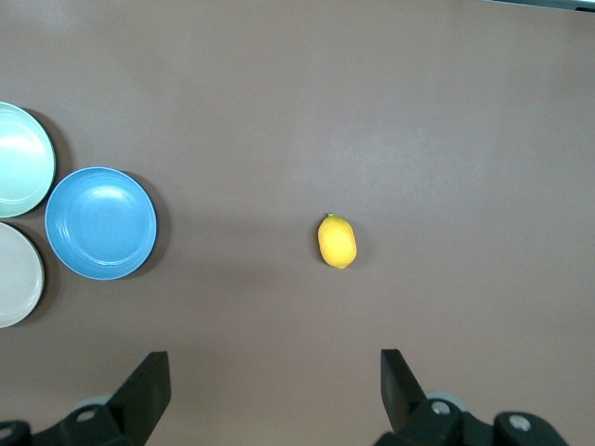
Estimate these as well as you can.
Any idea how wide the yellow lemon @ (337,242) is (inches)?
2.4 inches
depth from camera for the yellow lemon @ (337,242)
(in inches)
22.1 inches
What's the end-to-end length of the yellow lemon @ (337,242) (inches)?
3.5 inches
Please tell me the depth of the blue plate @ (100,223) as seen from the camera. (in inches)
24.9 inches
